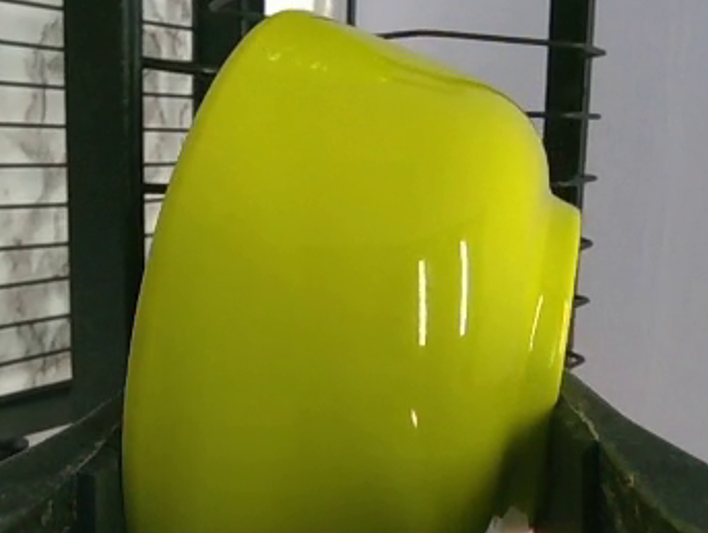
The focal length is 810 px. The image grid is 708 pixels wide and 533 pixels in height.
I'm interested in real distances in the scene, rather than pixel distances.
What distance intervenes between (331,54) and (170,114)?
36.0 centimetres

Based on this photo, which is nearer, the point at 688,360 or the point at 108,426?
the point at 108,426

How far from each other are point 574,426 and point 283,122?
5.4 centimetres

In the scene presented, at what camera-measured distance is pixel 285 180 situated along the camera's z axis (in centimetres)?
10.2

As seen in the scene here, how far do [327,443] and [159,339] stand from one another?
0.024 m

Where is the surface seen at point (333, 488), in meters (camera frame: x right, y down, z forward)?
(-0.002, 0.027, 0.100)

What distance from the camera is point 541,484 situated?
117 millimetres

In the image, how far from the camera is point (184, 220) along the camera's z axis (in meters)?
0.099

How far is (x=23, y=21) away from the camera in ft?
1.262

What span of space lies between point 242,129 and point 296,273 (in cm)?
2.0

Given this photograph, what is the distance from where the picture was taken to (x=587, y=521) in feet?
0.302

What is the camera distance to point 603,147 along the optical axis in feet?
1.454

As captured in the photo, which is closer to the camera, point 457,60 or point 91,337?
point 91,337

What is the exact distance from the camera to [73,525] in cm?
8.5

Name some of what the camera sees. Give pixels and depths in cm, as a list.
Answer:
- yellow-green bowl [351,341]: 9.9 cm

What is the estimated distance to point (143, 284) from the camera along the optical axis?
10.0cm

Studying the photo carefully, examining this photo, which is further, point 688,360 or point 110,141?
point 688,360

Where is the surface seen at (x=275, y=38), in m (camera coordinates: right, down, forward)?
(-0.011, -0.032, 0.114)
